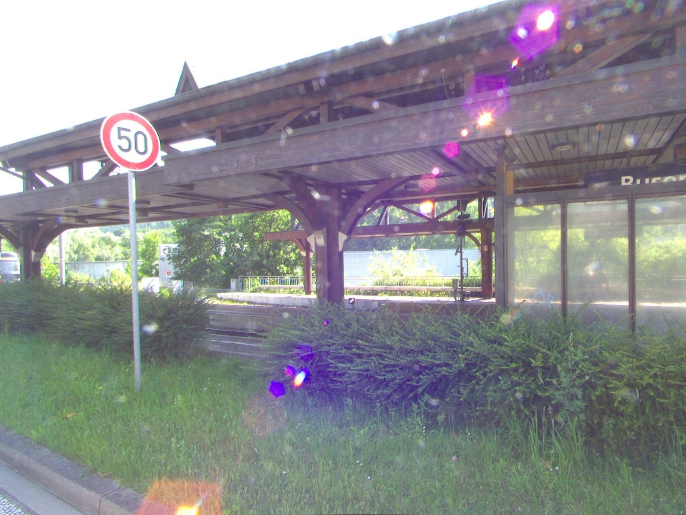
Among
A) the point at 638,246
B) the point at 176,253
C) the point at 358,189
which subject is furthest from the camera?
the point at 176,253

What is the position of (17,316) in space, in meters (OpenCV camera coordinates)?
(-6.32, 1.10, 8.46)

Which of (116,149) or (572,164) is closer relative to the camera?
(116,149)

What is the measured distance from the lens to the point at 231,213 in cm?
1030

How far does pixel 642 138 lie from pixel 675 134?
0.28 metres

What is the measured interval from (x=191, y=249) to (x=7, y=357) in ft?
114

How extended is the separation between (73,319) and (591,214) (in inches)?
278

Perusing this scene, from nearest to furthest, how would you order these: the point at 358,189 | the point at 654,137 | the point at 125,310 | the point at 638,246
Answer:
the point at 638,246 → the point at 654,137 → the point at 125,310 → the point at 358,189

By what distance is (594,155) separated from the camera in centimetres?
508

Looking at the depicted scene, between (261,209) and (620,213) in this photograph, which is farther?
(261,209)

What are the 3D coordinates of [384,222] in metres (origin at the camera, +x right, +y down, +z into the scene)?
(2.13, -1.68, 21.35)

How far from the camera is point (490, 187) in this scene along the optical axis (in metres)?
7.23

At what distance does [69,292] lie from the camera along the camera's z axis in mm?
7324

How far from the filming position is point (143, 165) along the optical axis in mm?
4608

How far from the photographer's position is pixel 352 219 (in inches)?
277

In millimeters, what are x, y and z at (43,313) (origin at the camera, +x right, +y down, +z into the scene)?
(-5283, 946, 7671)

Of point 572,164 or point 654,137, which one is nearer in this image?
point 654,137

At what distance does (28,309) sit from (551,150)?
887 centimetres

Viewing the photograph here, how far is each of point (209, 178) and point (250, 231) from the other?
27.9 meters

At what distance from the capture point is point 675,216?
373 cm

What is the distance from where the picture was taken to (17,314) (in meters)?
8.29

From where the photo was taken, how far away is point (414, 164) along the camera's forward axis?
555cm

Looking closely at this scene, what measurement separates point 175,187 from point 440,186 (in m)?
4.36
